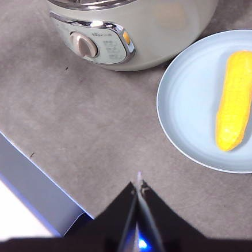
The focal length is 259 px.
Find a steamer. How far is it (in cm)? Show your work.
Location: (168, 34)
Opposite edges: (60, 35), (198, 35)
Apparent span = 198 − 60 = 138 px
True span ≈ 19.2 cm
Depth = focal length × true span / apparent span = 259 × 19.2 / 138 = 36.0 cm
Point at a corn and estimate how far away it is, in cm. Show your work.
Location: (236, 99)
Opposite edges: (226, 151), (246, 50)
Apparent span = √((246 − 226)² + (151 − 50)²) = 103 px
True span ≈ 12.9 cm
Depth = focal length × true span / apparent span = 259 × 12.9 / 103 = 32.4 cm
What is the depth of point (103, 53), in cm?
33.9
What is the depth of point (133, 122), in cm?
37.7
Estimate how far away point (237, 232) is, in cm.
29.3
